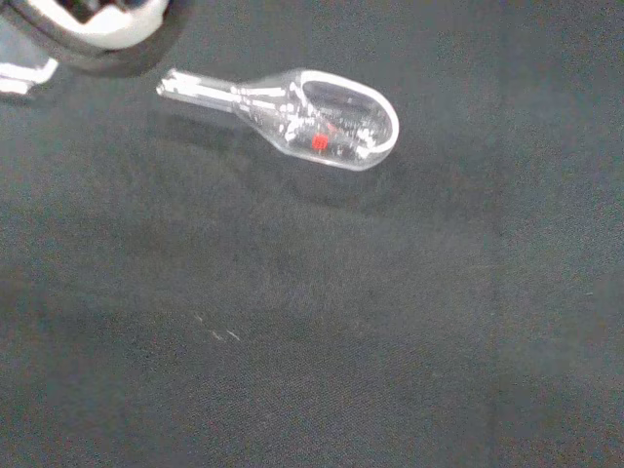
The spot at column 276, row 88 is 25 millimetres above the table.
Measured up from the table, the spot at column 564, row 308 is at 0 millimetres.
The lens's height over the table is 212 millimetres.
